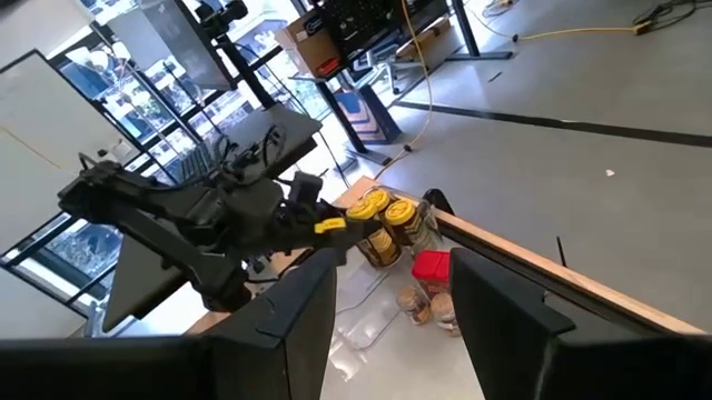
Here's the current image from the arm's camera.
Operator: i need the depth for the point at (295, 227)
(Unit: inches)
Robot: 19.2 in.
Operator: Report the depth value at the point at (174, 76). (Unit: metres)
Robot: 2.998 m.
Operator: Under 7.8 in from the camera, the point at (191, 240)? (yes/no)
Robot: No.
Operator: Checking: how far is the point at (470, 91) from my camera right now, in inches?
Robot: 114.2 in.
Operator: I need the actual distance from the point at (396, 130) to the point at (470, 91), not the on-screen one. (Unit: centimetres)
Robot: 66.7 cm.
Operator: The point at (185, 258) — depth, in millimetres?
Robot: 623 mm.
